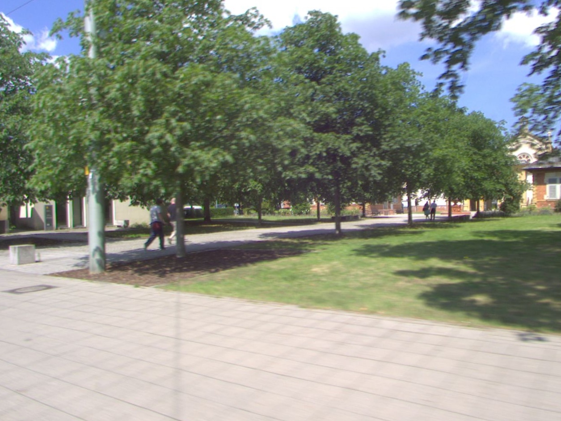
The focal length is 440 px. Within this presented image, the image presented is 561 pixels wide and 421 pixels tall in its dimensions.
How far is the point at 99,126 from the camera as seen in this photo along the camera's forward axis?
959 cm

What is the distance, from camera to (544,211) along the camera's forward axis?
132ft

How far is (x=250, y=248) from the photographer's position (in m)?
14.8

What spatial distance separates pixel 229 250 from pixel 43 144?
20.0 feet

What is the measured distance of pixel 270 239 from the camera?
755 inches

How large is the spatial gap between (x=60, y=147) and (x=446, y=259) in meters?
9.01

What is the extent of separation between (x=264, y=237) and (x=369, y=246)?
24.8 ft

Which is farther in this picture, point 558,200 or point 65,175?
point 558,200

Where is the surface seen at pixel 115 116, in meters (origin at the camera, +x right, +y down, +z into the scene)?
(-3.54, -1.96, 9.95)

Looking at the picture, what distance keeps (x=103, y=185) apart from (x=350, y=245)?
7406mm

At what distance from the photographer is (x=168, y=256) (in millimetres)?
13778

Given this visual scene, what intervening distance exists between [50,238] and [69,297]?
16724 mm

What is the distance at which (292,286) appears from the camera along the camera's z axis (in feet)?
24.0

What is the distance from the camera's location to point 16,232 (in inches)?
986

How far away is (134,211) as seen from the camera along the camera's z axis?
1280 inches

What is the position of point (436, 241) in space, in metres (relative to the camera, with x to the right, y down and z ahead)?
(5.39, 1.03, 14.68)

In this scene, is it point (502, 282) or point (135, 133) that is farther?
point (135, 133)

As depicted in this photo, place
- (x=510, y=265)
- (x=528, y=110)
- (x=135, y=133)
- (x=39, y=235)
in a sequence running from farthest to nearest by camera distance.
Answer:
(x=39, y=235) > (x=528, y=110) > (x=135, y=133) > (x=510, y=265)

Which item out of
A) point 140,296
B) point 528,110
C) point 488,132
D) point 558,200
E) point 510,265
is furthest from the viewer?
point 558,200

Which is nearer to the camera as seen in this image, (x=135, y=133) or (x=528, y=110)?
(x=135, y=133)

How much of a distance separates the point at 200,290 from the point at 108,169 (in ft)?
11.7

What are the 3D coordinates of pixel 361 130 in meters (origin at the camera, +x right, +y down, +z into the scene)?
(3.09, -2.89, 16.44)

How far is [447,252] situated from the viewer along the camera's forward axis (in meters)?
11.0
